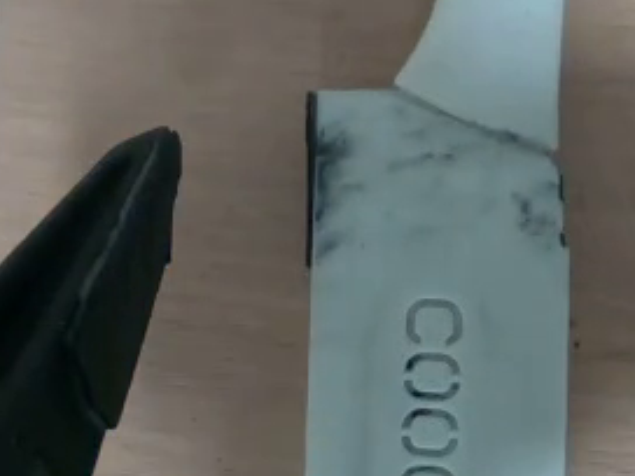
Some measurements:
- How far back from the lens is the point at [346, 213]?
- Close to 5.0 inches.
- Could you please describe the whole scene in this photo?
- A pale, flat object with dark smudges and outlined, rounded lettering lies on a brownish, wood-like surface, with another pale, curved piece meeting its top right edge. A dark, pointed gripper finger reaches in from the left side. The image is somewhat blurry, and the pale object continues past the bottom edge.
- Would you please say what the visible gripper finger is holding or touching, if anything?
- The visible finger doesn't appear to be holding or touching anything, as there is a clear gap beside its tip.
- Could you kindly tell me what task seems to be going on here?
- The gripper may be approaching or positioned near the pale object, but the exact task isn't clear from this photo.
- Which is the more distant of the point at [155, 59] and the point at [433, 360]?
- My answer is the point at [155, 59].
